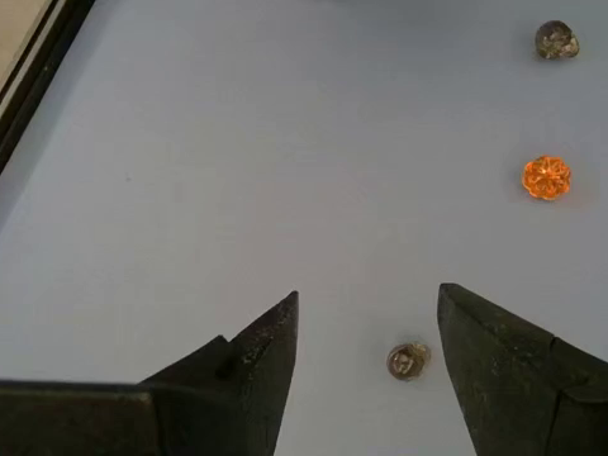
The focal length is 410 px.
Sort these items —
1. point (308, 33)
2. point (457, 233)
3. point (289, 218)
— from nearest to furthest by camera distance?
1. point (457, 233)
2. point (289, 218)
3. point (308, 33)

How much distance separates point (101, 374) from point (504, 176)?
26.2 cm

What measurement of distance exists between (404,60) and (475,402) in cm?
22.5

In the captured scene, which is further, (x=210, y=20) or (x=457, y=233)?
(x=210, y=20)

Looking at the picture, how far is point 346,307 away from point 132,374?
13.4 cm

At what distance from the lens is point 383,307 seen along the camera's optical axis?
220 mm

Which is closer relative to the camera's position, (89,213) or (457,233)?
(457,233)

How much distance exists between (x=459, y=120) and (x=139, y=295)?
0.22m

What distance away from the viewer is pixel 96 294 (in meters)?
0.26

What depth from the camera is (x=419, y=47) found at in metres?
0.25

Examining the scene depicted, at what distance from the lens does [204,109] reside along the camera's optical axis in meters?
0.28

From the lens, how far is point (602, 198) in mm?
207

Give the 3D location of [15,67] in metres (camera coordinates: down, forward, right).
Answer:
(-0.122, 0.320, -0.219)

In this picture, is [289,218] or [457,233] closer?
[457,233]

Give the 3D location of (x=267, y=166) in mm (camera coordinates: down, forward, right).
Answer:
(-38, 258, -22)

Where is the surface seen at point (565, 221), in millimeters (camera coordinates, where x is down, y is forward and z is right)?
(-4, 208, 137)

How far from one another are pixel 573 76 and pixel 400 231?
0.434 feet

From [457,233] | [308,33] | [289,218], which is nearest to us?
[457,233]

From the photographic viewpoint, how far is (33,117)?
31.6 cm

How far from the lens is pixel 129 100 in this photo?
0.30 m

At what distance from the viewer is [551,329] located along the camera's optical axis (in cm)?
19.8

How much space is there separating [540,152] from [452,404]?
143 millimetres

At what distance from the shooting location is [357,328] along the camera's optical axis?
0.22 m
